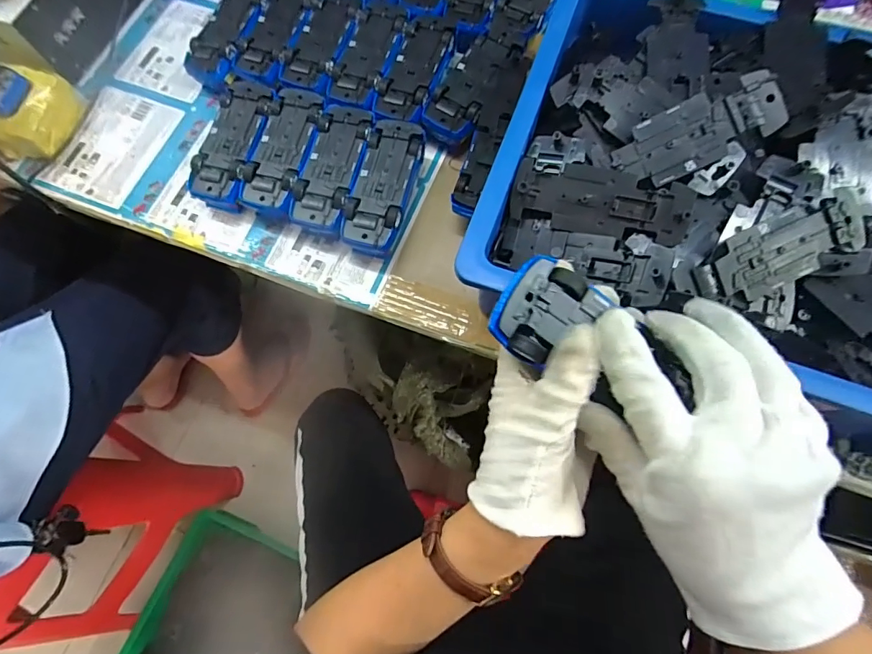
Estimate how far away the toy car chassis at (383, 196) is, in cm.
44.0
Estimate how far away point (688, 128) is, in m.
0.32
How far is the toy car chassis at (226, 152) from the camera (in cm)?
46.4
